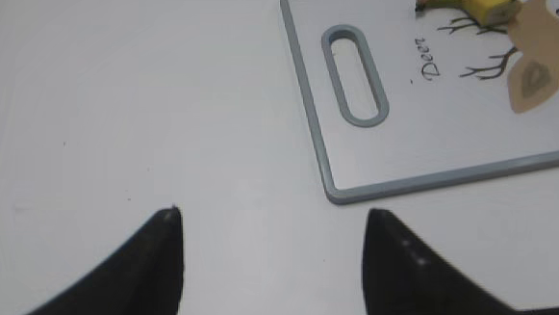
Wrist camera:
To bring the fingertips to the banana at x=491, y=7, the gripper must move 7.3 inches right, 0.8 inches up and 12.1 inches forward.
